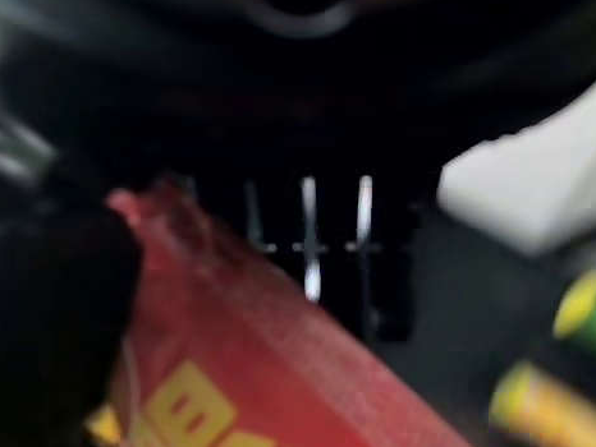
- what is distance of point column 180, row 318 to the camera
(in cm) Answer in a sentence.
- In camera coordinates, point column 180, row 318 has a depth of 8.1 centimetres.
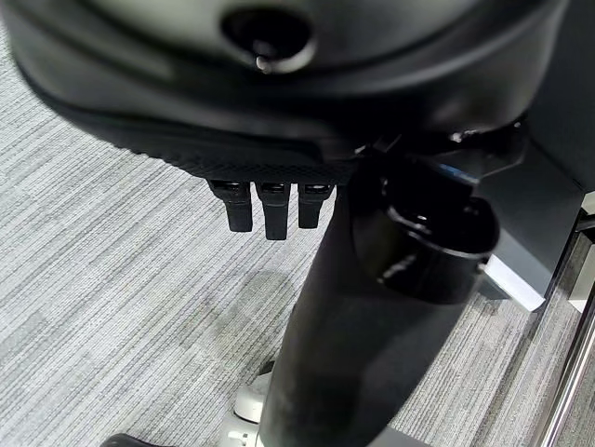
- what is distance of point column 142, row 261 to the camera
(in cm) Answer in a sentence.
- In camera coordinates, point column 142, row 261 has a depth of 53.5 centimetres.
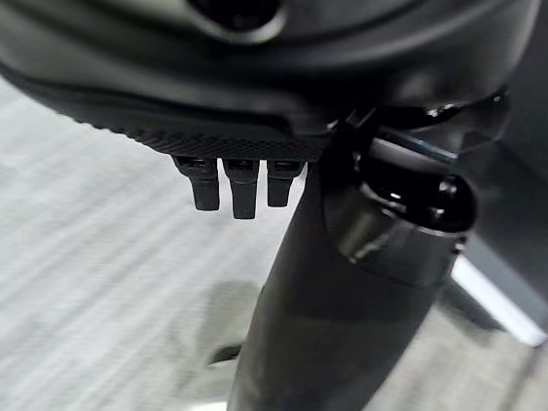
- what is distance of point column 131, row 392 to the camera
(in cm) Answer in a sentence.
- In camera coordinates, point column 131, row 392 has a depth of 48.1 centimetres.
